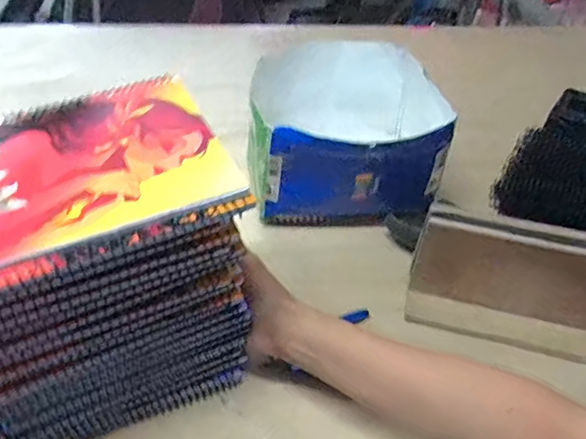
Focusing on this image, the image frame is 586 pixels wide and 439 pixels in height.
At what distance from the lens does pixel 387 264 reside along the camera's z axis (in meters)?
0.592

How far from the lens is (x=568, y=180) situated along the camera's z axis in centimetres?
65.4

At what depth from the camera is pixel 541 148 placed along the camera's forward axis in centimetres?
67.6

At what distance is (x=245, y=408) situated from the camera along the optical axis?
461 mm

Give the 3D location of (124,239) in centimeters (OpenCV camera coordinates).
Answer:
(-9.9, 1.2, 29.9)

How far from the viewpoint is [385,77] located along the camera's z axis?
711 millimetres

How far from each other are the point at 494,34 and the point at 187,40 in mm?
620

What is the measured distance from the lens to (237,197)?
32.9 centimetres

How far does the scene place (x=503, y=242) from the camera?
1.585 feet

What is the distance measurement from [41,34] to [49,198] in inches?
32.42

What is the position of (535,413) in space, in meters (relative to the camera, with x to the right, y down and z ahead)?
(0.167, 0.134, 0.356)

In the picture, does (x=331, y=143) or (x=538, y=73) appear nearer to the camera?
(x=331, y=143)

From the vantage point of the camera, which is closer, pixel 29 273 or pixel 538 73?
pixel 29 273

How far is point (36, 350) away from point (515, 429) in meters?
0.325

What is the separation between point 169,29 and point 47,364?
0.780 metres

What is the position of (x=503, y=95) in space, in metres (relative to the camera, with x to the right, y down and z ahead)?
(0.434, -0.255, 1.083)

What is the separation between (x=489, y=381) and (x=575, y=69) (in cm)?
89.2

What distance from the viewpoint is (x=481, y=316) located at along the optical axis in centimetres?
54.0

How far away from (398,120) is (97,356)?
538 mm

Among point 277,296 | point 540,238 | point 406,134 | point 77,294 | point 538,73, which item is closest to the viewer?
point 77,294

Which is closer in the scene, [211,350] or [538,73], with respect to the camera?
[211,350]

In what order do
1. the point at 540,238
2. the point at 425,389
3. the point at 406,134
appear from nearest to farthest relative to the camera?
the point at 425,389 < the point at 540,238 < the point at 406,134

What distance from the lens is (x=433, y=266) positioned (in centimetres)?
53.1
